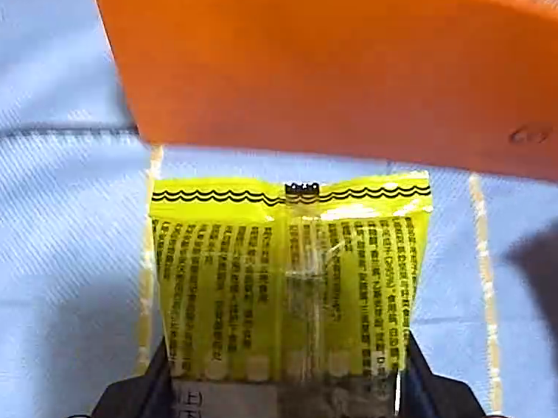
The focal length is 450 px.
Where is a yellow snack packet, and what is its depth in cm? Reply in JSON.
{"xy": [285, 288], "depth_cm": 11.0}
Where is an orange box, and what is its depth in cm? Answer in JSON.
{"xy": [273, 41], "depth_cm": 13.4}
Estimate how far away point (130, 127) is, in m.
0.201
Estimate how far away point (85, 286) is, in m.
0.177
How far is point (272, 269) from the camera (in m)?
0.112
